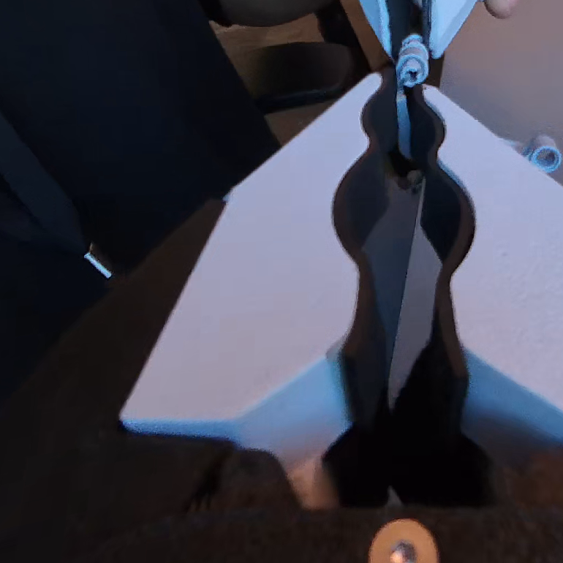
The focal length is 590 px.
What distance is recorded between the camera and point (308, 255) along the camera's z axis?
88 millimetres

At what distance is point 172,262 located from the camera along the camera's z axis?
0.301ft

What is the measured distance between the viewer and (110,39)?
27.4 cm

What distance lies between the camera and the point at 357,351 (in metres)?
0.076

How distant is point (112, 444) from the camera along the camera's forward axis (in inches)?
2.87
